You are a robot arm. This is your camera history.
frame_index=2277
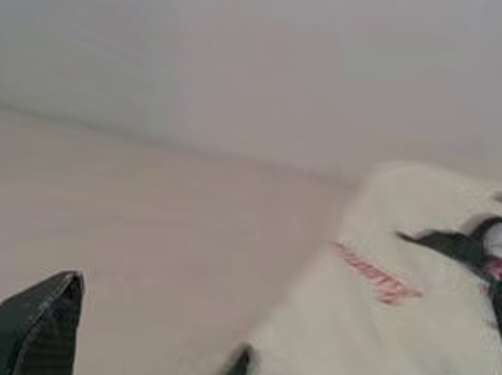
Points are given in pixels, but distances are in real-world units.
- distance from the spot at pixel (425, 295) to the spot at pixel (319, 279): 127 millimeters
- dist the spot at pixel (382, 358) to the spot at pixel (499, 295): 656 millimeters
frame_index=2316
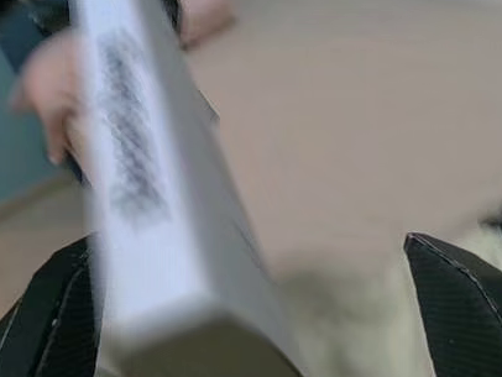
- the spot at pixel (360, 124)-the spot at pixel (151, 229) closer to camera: the spot at pixel (151, 229)
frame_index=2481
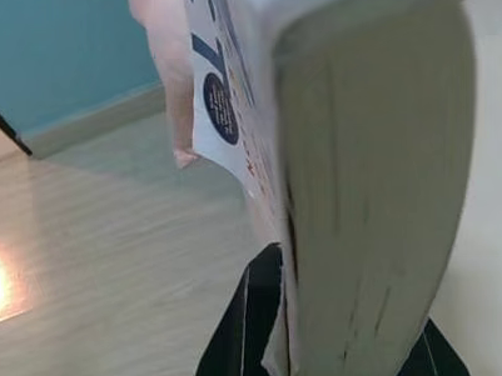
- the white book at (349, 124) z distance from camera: 50 millimeters
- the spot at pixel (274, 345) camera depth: 68 millimeters
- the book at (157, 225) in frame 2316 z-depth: 79 millimeters
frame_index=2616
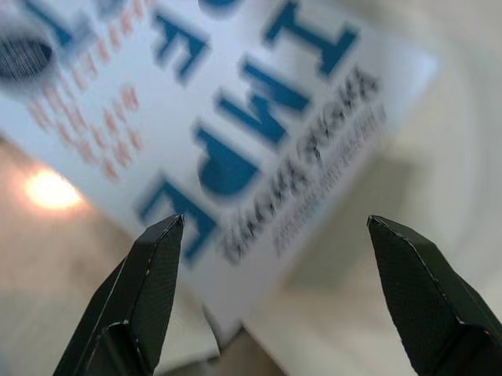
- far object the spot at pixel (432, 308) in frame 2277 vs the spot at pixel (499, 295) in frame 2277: the spot at pixel (432, 308) in frame 2277
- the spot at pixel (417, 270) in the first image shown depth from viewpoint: 861 millimeters
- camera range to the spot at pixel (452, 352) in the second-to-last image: 71 millimeters
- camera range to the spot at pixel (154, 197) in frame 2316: 81 millimeters
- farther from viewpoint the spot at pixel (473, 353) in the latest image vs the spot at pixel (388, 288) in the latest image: the spot at pixel (388, 288) in the latest image
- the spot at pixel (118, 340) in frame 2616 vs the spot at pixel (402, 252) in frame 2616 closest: the spot at pixel (118, 340) in frame 2616
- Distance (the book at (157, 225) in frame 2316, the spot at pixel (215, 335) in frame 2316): 19 millimeters
